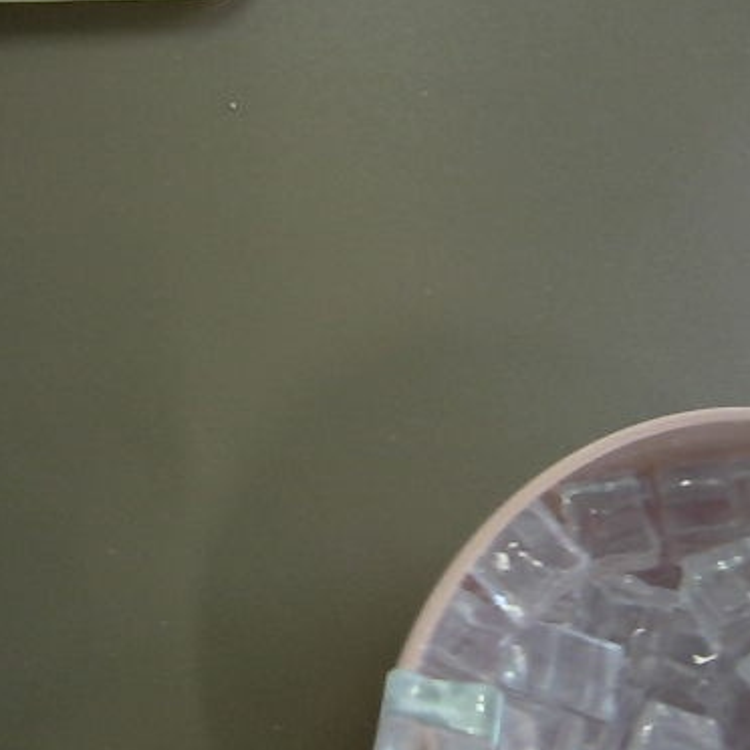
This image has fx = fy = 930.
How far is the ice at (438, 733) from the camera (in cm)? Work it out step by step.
Real size ≈ 2.1 cm
Edges: (378, 733), (496, 733)
Size in pixels = 496 - 378 = 118 px
Distance = focal length * real size / size in pixels = 930 * 2.1 / 118 = 16.6 cm
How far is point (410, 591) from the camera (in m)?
0.31
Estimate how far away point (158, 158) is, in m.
0.33
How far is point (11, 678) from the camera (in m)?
0.29
